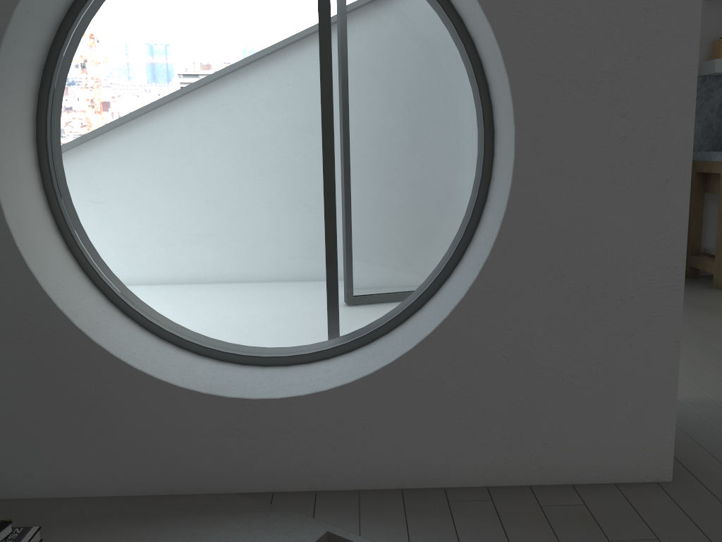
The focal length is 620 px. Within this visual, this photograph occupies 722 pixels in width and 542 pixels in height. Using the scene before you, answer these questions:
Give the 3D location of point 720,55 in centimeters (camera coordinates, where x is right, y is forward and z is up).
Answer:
(258, 449, 141)

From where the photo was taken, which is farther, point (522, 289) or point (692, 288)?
point (692, 288)

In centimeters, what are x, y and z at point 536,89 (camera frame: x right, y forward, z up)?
(49, 173, 45)

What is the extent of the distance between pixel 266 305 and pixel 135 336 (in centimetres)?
1949

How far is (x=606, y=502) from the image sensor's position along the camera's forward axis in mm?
1817

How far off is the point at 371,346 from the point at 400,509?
0.51 m

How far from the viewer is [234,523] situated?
5.76ft

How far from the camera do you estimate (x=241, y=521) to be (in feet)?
5.78

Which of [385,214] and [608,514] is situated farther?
[385,214]

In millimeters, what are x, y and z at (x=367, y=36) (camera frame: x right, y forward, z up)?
(501, 46701, 16117)

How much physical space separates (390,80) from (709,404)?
4699 cm

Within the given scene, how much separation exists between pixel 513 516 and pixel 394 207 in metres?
47.3

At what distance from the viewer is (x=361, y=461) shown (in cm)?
190

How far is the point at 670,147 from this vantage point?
5.78 feet

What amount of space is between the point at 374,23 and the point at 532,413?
47.8 metres

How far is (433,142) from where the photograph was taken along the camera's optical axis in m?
48.1

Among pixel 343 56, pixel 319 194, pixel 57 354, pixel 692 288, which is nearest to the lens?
pixel 57 354

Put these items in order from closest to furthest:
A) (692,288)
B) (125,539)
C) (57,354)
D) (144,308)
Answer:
(125,539)
(57,354)
(692,288)
(144,308)

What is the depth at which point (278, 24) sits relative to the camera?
32867 mm

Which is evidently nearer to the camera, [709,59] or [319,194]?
[709,59]

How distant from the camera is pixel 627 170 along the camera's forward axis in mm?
1770

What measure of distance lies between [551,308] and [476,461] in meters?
0.52

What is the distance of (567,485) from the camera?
191cm
